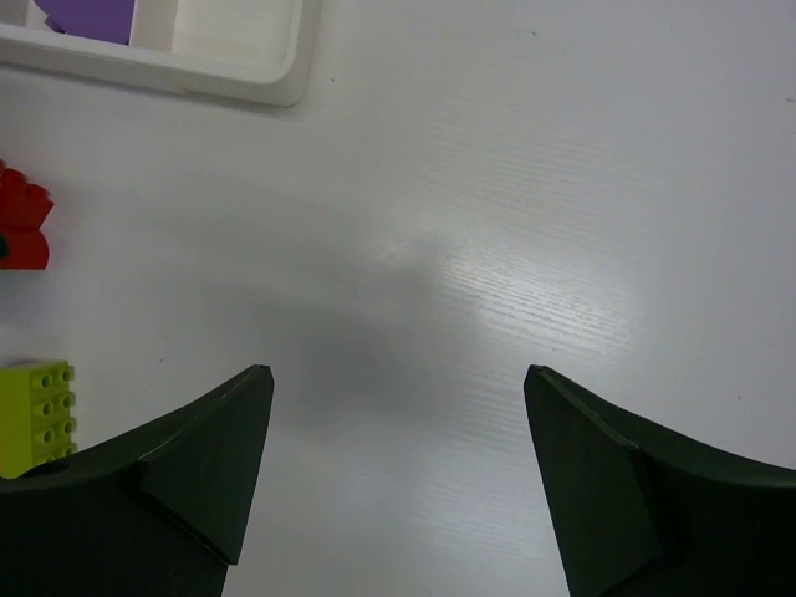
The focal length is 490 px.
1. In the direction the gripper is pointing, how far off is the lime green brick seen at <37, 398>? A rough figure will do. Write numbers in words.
six centimetres
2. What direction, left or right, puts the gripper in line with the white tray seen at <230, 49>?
left
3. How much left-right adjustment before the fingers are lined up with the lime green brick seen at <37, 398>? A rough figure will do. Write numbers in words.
twenty centimetres left
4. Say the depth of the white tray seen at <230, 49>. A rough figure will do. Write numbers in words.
twenty-eight centimetres
